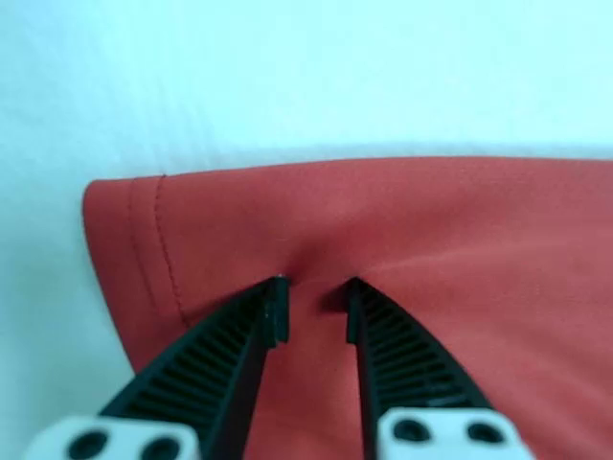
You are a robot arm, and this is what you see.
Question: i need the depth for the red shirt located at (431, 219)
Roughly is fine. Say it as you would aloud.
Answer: Thirteen centimetres.

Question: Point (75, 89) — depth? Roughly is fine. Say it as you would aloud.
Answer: Twelve centimetres.

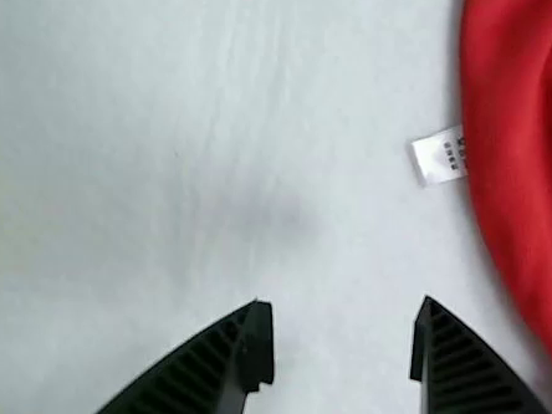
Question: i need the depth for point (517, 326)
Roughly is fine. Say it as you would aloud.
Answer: Seventeen centimetres.

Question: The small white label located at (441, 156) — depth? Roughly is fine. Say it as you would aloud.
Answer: Eighteen centimetres.

